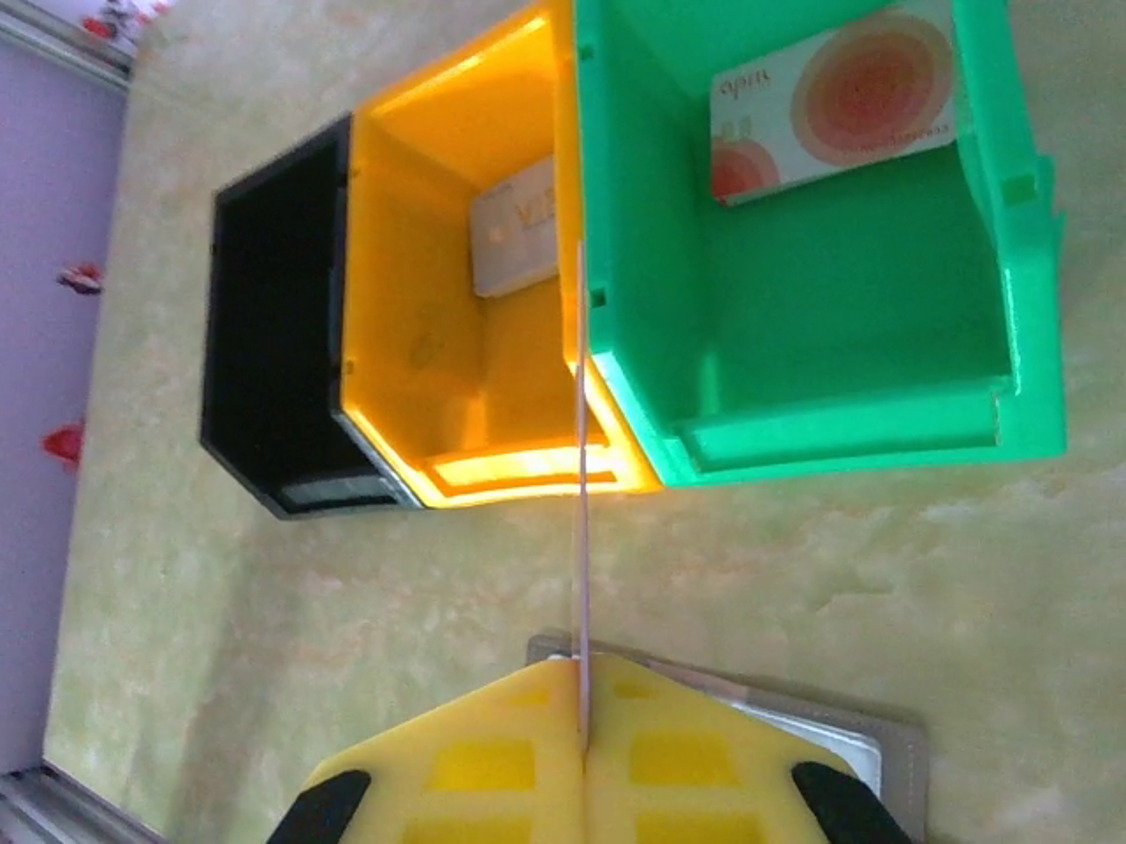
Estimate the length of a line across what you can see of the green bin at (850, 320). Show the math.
Real size ≈ 12.4 cm
Edges: (587, 244), (1061, 224)
Apparent size = √((1061 - 587)² + (244 - 224)²) = 474 px
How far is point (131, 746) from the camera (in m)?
0.512
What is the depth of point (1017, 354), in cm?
16.7
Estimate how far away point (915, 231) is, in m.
0.233
